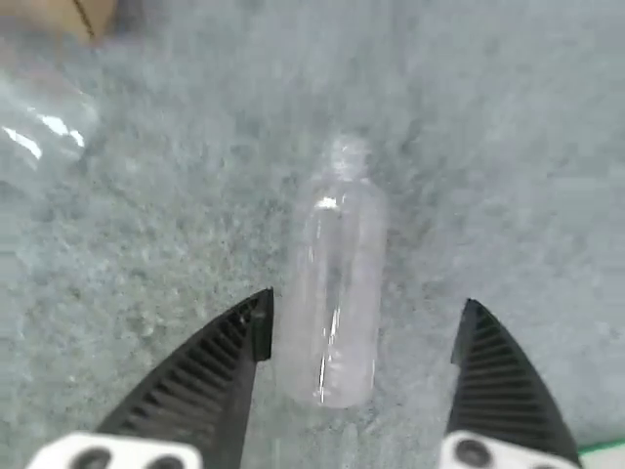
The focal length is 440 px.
Operator: Looking through the back of a transparency of this image, is the grey felt at [486, 105] on the left or right of the bottle at [328, 318]? Format: JSON
Robot: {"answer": "left"}
Operator: Sorting the bottle at [328, 318] and the grey felt at [486, 105] by pixel x in descending order, which comes first, the bottle at [328, 318] or the grey felt at [486, 105]? Format: JSON
Robot: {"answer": "the grey felt"}
Operator: In OpenGL-style texture coordinates with v = 0 at the bottom of the image, which has the greater v, the grey felt at [486, 105] or the bottle at [328, 318]? Format: JSON
Robot: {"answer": "the grey felt"}
